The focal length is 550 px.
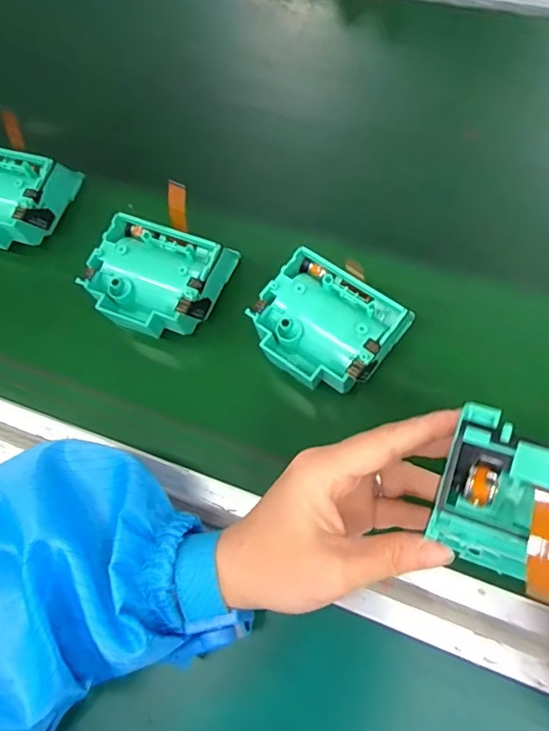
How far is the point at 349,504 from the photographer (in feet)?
0.87

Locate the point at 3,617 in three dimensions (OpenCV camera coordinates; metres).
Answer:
(-0.124, 0.116, 0.250)

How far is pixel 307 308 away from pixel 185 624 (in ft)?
0.57

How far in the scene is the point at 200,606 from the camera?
25.1cm

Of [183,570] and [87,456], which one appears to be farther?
[87,456]

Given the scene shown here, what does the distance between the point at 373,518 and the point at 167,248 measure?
0.658 feet

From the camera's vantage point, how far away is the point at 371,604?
285 mm

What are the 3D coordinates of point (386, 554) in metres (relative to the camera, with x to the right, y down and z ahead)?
(0.048, 0.081, 0.233)

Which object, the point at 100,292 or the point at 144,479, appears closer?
the point at 144,479

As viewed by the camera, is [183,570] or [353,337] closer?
[183,570]

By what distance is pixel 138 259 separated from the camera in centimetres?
33.7

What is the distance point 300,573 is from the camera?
0.23 m

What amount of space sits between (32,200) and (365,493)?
0.938ft

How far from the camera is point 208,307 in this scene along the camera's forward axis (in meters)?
0.34

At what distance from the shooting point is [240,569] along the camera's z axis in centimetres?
24.4

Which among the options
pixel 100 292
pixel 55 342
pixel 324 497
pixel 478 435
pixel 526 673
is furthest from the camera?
pixel 55 342

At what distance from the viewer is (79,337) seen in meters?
0.38

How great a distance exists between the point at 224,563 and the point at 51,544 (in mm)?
75

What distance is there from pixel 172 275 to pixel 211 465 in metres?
0.12

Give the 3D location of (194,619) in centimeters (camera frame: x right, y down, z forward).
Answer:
(-3.7, 11.7, 25.0)

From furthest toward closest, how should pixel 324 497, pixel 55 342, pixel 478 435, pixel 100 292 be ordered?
1. pixel 55 342
2. pixel 100 292
3. pixel 324 497
4. pixel 478 435

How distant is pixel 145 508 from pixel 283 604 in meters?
0.08

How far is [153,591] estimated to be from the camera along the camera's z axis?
24.7 centimetres
